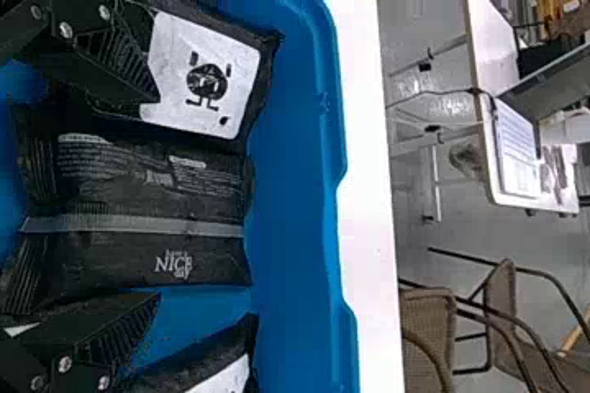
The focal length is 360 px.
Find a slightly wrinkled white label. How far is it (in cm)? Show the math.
Location: (204, 66)
Opposite edges: (186, 130), (209, 30)
Apparent size = √((209 - 186)² + (130 - 30)²) = 103 px
Actual size ≈ 5.5 cm
Distance = focal length × actual size / apparent size = 360 × 5.5 / 103 = 19.2 cm
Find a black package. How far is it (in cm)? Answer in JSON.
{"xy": [210, 367], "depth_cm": 18.5}
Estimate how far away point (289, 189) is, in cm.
24.2
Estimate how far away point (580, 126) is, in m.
1.12
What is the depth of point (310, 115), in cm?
23.4
